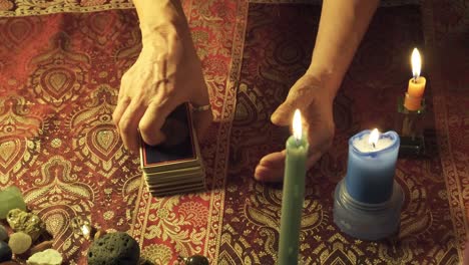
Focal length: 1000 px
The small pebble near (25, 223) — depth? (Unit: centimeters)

129.5 centimeters

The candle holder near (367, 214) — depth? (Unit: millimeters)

1258 millimeters

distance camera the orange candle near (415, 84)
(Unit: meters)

1.296 meters

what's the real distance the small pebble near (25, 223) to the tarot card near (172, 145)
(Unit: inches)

8.5 inches

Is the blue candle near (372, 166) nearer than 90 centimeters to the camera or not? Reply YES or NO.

NO

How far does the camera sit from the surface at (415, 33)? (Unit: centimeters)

157.1 centimeters

